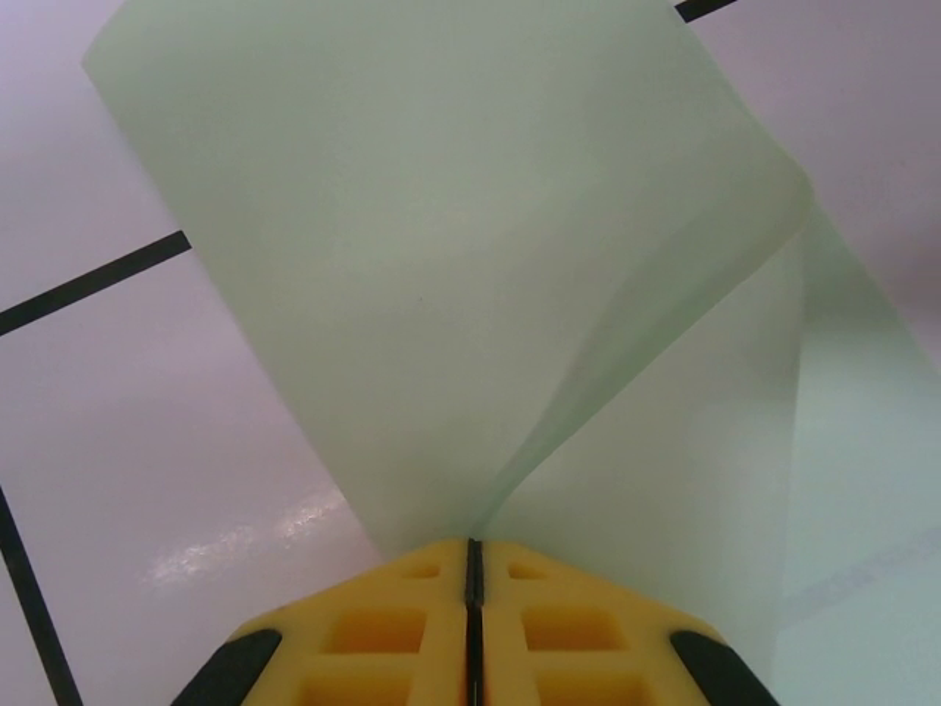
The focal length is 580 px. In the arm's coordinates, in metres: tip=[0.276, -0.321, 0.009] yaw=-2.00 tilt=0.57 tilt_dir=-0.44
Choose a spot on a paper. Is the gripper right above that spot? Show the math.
Paper: pixel (491, 231)
Going straight down, the gripper lands at: (476, 564)
Gap right in the picture ≈ 0.003 m
Gap up in the picture ≈ 0.056 m
Picture right, in the arm's axes = (cos(yaw), sin(yaw)) = (cos(-2.00), sin(-2.00)) = (-0.416, -0.909)
Picture up, in the arm's axes = (-sin(yaw), cos(yaw)) = (0.909, -0.416)
Move = gap right × picture right + gap up × picture up = 0.003 × (-0.416, -0.909) + 0.056 × (0.909, -0.416) = (0.050, -0.026) m
New position = tip + move = (0.276, -0.321) + (0.050, -0.026) = (0.326, -0.347) m
Length of the move = √(0.050² + (-0.026)²) = 0.056 m
Lined up (within 0.02 m)? 0.056 ≥ 0.02, so no
